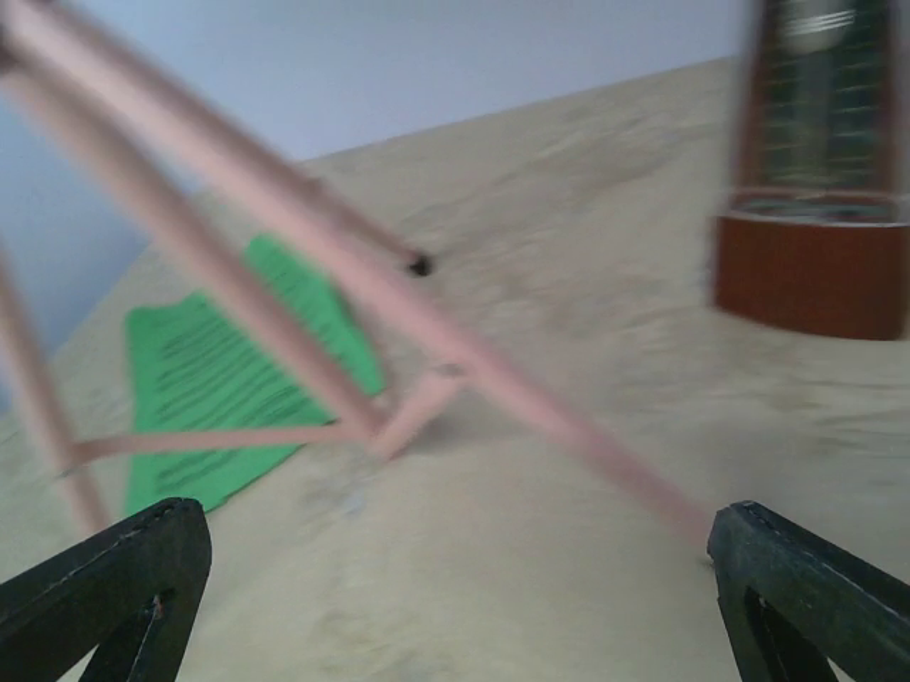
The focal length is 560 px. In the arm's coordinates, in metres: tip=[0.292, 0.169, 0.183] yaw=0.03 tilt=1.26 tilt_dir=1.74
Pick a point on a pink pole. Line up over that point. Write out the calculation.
Pink pole: pixel (95, 142)
Where the gripper would land: below the picture
Offset right in the picture ≈ -0.098 m
Offset up in the picture ≈ 0.118 m
Picture right, in the arm's axes = (cos(yaw), sin(yaw)) = (cos(0.03), sin(0.03)) = (1.000, 0.030)
Picture up, in the arm's axes = (-sin(yaw), cos(yaw)) = (-0.030, 1.000)
Move = offset right × picture right + offset up × picture up = -0.098 × (1.000, 0.030) + 0.118 × (-0.030, 1.000) = (-0.102, 0.115) m
Target = tip + move = (0.292, 0.169) + (-0.102, 0.115) = (0.190, 0.284) m
Distance to move = √((-0.102)² + 0.115²) = 0.154 m
Lined up to begin with (within 0.02 m)? 0.154 ≥ 0.02, so no
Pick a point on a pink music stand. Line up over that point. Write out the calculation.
Pink music stand: pixel (80, 84)
Where the gripper would land: below the picture
Offset right in the picture ≈ -0.074 m
Offset up in the picture ≈ 0.102 m
Picture right, in the arm's axes = (cos(yaw), sin(yaw)) = (cos(0.03), sin(0.03)) = (1.000, 0.030)
Picture up, in the arm's axes = (-sin(yaw), cos(yaw)) = (-0.030, 1.000)
Move = offset right × picture right + offset up × picture up = -0.074 × (1.000, 0.030) + 0.102 × (-0.030, 1.000) = (-0.077, 0.100) m
Target = tip + move = (0.292, 0.169) + (-0.077, 0.100) = (0.215, 0.269) m
Distance to move = √((-0.077)² + 0.100²) = 0.126 m
Lined up to begin with (within 0.02 m)? 0.126 ≥ 0.02, so no
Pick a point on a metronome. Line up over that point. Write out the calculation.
Metronome: pixel (811, 235)
Where the gripper would land: below the picture
Offset right in the picture ≈ 0.122 m
Offset up in the picture ≈ 0.161 m
Picture right, in the arm's axes = (cos(yaw), sin(yaw)) = (cos(0.03), sin(0.03)) = (1.000, 0.030)
Picture up, in the arm's axes = (-sin(yaw), cos(yaw)) = (-0.030, 1.000)
Move = offset right × picture right + offset up × picture up = 0.122 × (1.000, 0.030) + 0.161 × (-0.030, 1.000) = (0.117, 0.165) m
Target = tip + move = (0.292, 0.169) + (0.117, 0.165) = (0.409, 0.334) m
Distance to move = √(0.117² + 0.165²) = 0.202 m
Lined up to begin with (within 0.02 m)? 0.202 ≥ 0.02, so no
